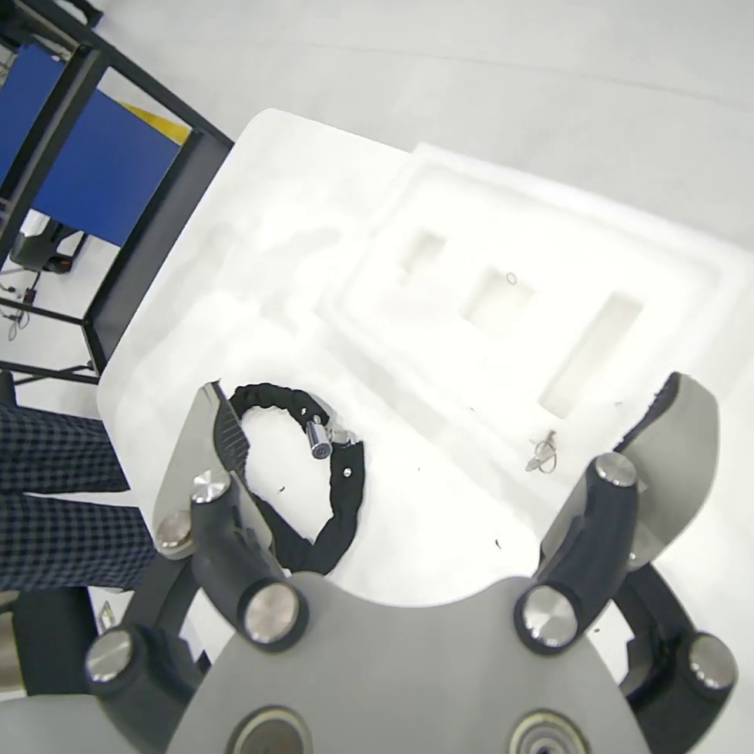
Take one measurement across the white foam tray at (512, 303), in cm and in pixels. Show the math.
Real span ≈ 24.0 cm
Opposite edges: (426, 434), (598, 197)
Apparent span = √((598 - 426)² + (434 - 197)²) = 293 px
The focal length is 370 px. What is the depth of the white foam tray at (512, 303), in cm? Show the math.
Depth = focal length · real span / apparent span = 370 · 24.0 / 293 = 30.3 cm
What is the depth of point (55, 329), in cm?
228.1
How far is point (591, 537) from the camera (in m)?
0.07
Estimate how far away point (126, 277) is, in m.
1.08
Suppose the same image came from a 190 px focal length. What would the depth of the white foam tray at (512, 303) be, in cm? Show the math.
Depth = focal length · real span / apparent span = 190 · 24.0 / 293 = 15.6 cm
